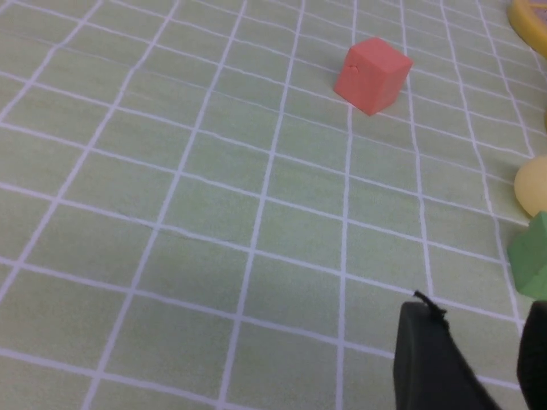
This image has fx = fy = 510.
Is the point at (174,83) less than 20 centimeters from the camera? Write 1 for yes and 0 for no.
0

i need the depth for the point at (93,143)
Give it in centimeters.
28.1 centimeters

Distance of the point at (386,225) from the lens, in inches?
11.7 inches

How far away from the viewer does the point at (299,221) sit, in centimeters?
28.1 centimeters

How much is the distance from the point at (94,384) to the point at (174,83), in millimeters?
202 millimeters

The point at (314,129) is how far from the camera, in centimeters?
34.2 centimeters

